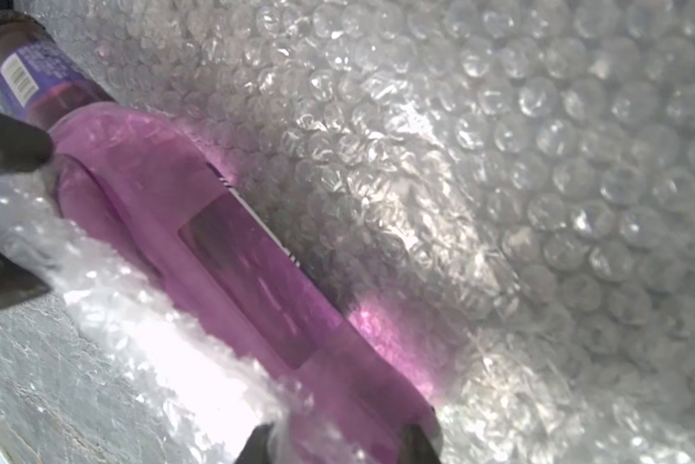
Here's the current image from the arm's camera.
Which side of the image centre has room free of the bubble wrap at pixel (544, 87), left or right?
left
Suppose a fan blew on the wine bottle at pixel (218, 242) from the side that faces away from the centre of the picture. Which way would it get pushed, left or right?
right
